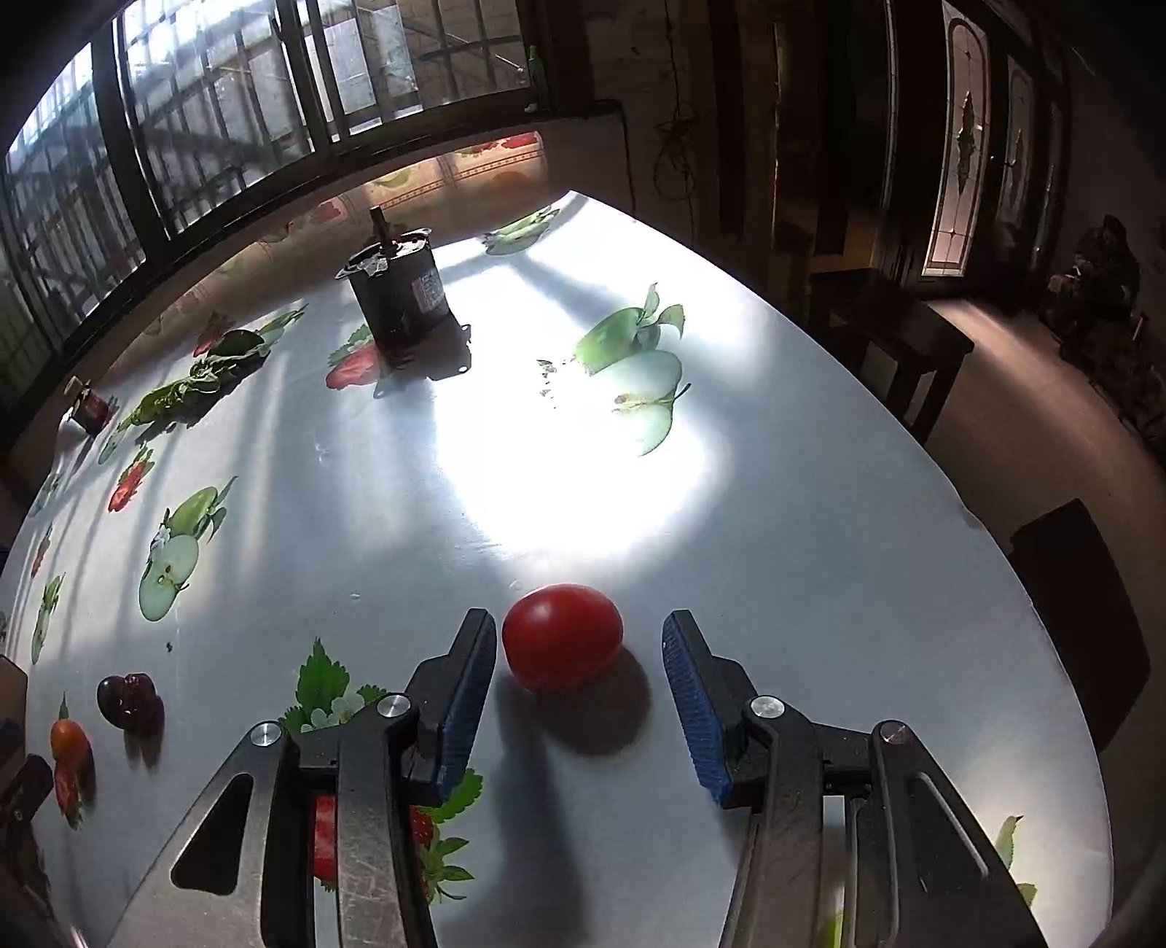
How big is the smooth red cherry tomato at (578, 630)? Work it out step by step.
Actual span ~ 3.2 cm
Opposite edges: (507, 657), (620, 615)
Span in pixels = sqrt((620 - 507)**2 + (657 - 615)**2) = 121 px
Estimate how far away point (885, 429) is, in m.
0.105
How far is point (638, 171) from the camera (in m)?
0.988
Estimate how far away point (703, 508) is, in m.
0.144
